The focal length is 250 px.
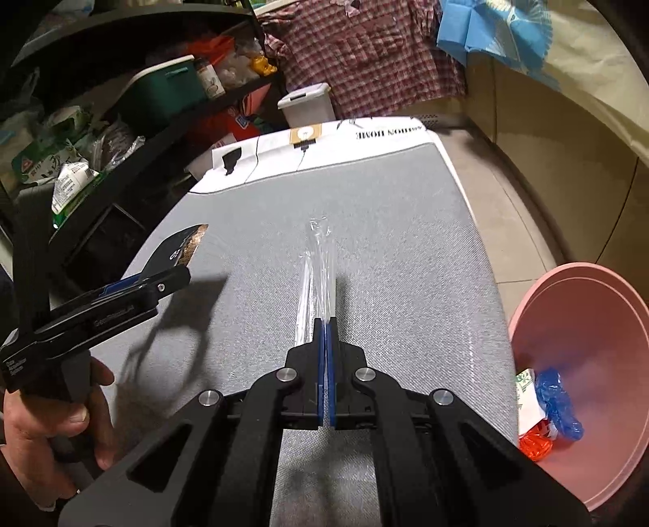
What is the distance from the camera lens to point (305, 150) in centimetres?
38.2

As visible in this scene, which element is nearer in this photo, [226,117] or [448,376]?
[448,376]

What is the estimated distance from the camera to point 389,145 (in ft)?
1.032

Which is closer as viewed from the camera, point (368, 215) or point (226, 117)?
point (368, 215)

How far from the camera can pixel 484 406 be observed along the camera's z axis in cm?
9.4

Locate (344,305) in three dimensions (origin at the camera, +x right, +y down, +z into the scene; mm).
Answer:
(14, 28, 177)

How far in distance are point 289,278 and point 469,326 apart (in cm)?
14.5

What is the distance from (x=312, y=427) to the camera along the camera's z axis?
6.6cm

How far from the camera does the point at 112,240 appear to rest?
1.338 feet

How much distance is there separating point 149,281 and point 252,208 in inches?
7.74

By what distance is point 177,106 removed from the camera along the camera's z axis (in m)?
0.437

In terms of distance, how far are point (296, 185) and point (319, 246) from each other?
0.177 metres

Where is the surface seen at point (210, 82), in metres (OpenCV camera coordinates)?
(-0.334, -0.538, 0.524)

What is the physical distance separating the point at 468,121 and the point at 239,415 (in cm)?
133.8

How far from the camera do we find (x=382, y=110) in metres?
0.953

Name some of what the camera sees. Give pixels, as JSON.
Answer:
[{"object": "clear plastic straw sleeve", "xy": [319, 276]}, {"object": "pink basin", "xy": [575, 365]}, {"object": "blue wrapper", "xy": [558, 401]}]

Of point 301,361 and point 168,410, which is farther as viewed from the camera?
point 168,410

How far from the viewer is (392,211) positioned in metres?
0.223
